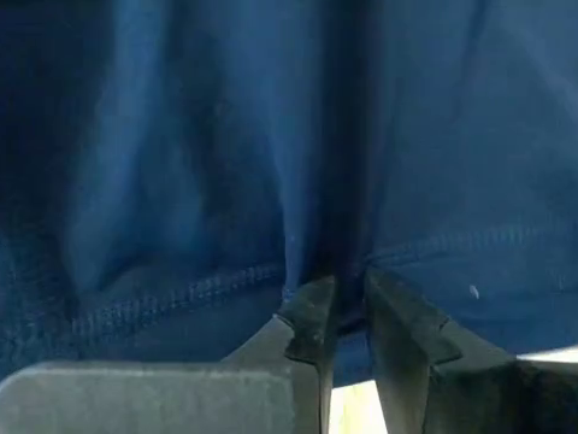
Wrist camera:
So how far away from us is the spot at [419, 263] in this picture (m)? 0.113
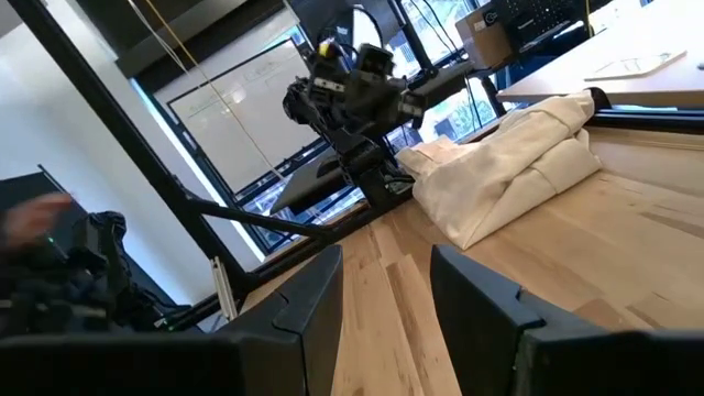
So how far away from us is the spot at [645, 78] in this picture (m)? 0.646
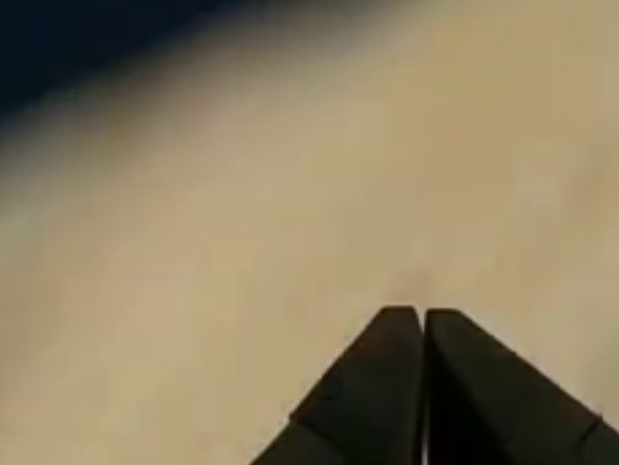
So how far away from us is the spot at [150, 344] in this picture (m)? 0.214
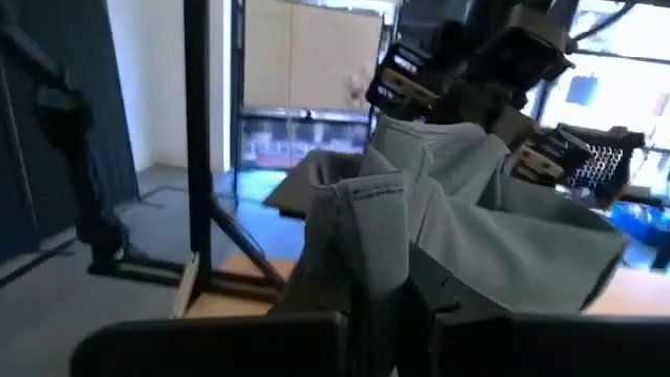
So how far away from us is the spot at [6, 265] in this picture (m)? 2.164
